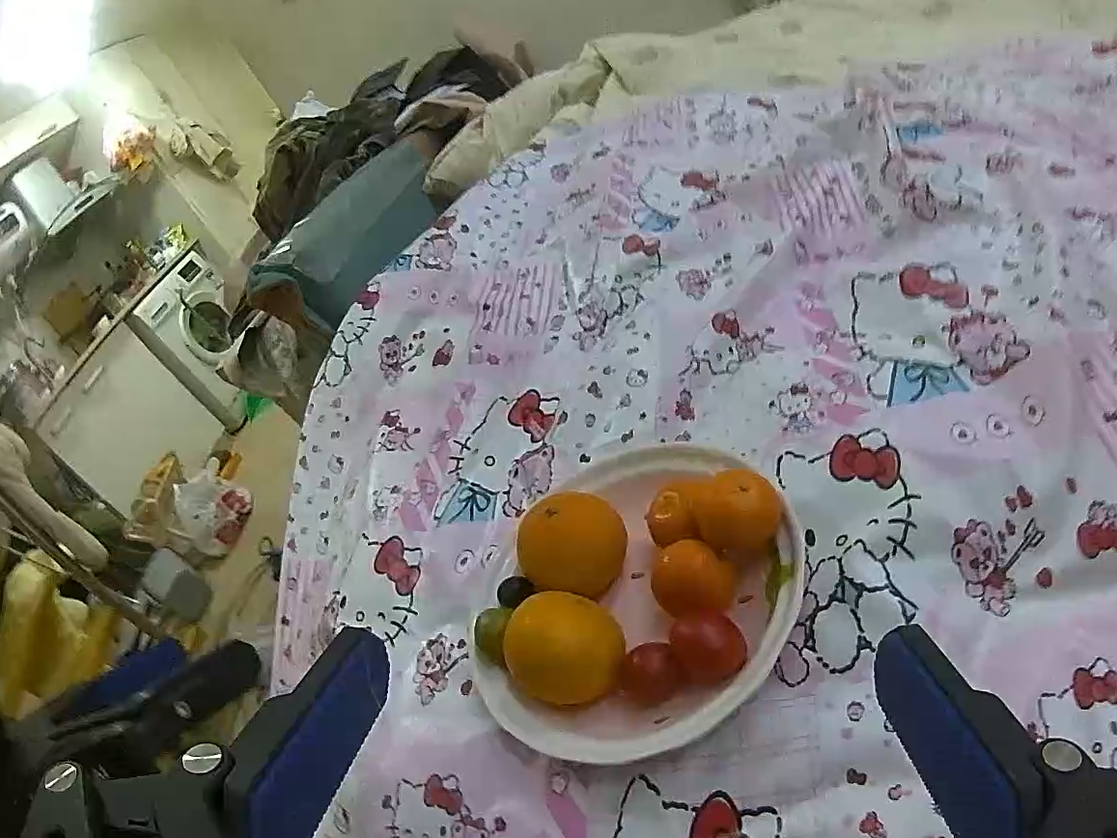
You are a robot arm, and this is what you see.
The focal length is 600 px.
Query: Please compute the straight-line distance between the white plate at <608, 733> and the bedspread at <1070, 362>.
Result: 0.323 m
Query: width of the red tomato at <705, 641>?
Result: 0.034 m
